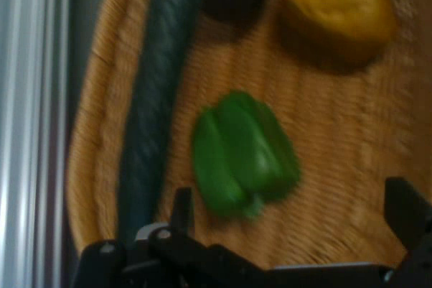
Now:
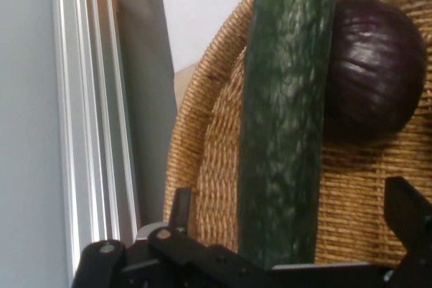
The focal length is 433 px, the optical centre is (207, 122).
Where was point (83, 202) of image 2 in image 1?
[21, 58]
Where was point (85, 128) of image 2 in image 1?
[30, 3]
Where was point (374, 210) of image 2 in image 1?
[230, 67]
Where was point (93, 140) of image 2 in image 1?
[36, 13]
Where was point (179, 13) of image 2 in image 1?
out of view
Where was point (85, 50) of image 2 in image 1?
out of view
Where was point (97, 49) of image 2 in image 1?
out of view
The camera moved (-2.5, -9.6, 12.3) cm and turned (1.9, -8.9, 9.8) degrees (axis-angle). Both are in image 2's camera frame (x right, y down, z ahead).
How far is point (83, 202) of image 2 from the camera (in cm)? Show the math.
Same point in image 1: (21, 58)
Lens distortion: small
Without the rotation = (21, 58) rotated by (-1.9, 8.9, -9.8) degrees = (90, 101)
Disparity in y = 101 - 202 = -101 px
Pixels from centre = 101 - 122 = -21 px
Depth = (focal length * move down - pixels from centre * move ahead) / disparity = (433 * (-9.6) - (-21) * 12.3) / (-101) = (-4156.8 - (-258.3)) / (-101) = -3898.5 / (-101) = 38.6 cm
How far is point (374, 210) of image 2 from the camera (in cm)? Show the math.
Same point in image 1: (230, 67)
Lens distortion: small
Without the rotation = (230, 67) rotated by (-1.9, 8.9, -9.8) degrees = (289, 72)
Disparity in y = 72 - 210 = -138 px
Pixels from centre = 72 - 122 = -50 px
Depth = (focal length * move down - pixels from centre * move ahead) / disparity = (433 * (-9.6) - (-50) * 12.3) / (-138) = (-4156.8 - (-615)) / (-138) = -3541.8 / (-138) = 25.7 cm
